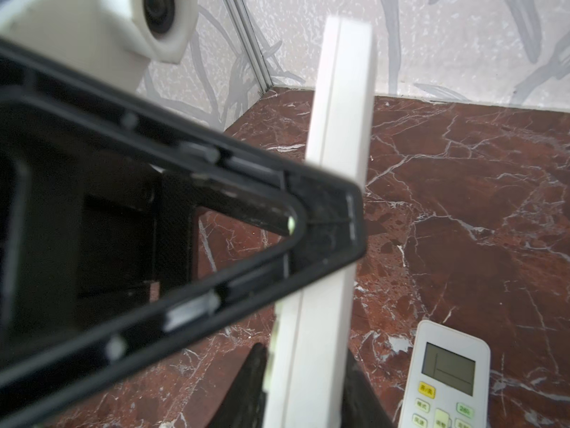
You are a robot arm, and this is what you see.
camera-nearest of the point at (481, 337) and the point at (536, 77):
point at (481, 337)
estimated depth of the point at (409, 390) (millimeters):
194
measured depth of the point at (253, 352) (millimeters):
86
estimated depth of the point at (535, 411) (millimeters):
172
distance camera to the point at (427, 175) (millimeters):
327
